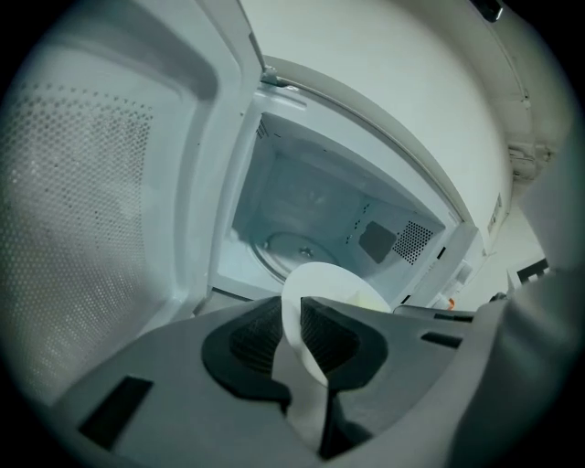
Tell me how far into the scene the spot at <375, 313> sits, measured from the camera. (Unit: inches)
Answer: 2.5 inches
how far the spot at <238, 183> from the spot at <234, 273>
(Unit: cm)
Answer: 10.9 centimeters
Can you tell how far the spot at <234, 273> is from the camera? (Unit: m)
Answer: 0.163 meters
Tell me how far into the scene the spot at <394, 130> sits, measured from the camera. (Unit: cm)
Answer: 9.0 centimeters
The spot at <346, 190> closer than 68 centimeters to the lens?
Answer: yep
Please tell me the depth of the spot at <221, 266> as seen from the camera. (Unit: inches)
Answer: 6.4 inches
